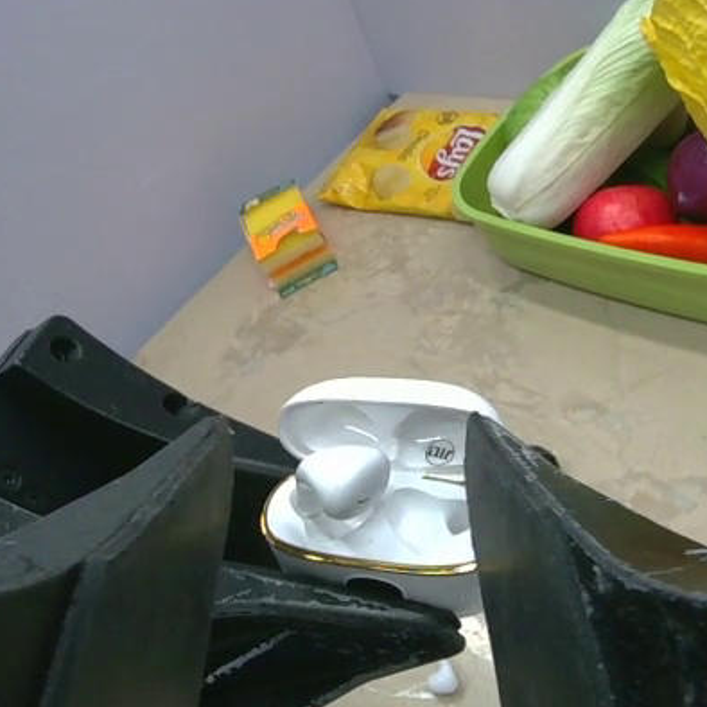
the small white stemmed plastic earbud @ 340,480 width across ... 2.0 cm
measured depth of the white charging case ... 14.9 cm
